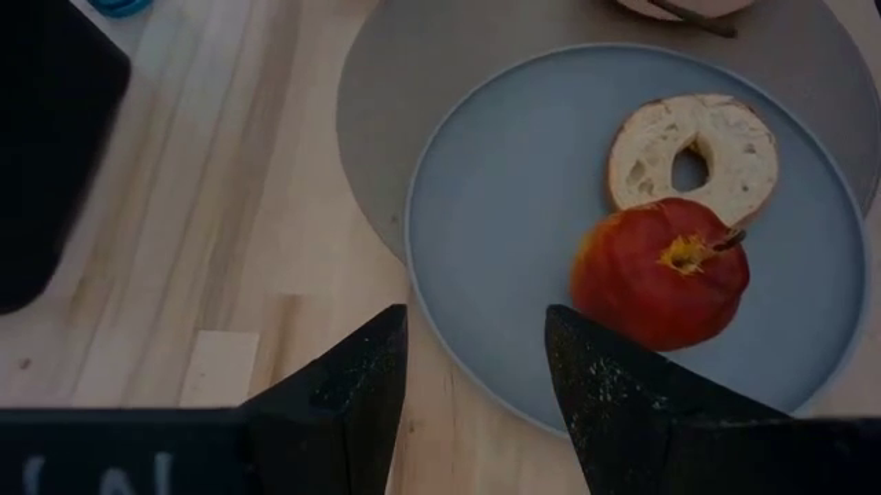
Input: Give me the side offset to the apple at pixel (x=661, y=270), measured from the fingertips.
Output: Right by 0.083 meters
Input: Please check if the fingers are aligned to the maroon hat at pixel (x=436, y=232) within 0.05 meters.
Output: Not in this picture
